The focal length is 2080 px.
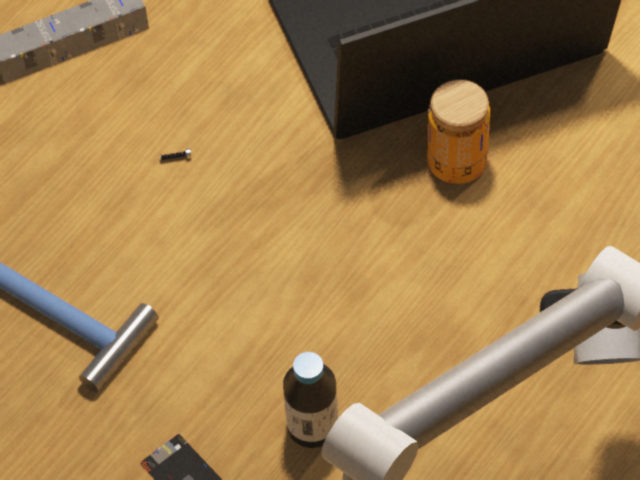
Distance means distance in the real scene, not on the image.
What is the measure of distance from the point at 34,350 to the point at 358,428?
74.8cm

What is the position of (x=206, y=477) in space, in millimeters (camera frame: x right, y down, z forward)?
(-121, 252, 2206)

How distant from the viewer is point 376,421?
1.643 m

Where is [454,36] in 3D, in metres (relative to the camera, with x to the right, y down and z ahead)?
(0.150, -0.227, 2.315)

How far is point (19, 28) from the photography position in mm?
2490

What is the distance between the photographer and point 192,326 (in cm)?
230.9

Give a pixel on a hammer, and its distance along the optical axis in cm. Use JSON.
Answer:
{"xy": [84, 326], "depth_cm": 228.4}

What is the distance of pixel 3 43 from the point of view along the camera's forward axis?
247.8 cm

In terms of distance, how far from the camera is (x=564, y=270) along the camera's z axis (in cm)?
233.3

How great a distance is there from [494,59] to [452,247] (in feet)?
0.750

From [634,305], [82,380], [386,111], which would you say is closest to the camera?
[634,305]

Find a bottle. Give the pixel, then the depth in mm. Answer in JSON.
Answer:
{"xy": [310, 400], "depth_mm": 2141}

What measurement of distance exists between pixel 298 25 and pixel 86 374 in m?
0.538

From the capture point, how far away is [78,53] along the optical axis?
2.516 m

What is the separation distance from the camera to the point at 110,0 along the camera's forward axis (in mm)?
2509

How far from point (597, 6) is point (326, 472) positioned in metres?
0.627

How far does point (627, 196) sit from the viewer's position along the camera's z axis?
2384 mm

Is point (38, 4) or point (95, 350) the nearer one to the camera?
point (95, 350)

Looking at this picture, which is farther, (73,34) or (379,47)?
(73,34)
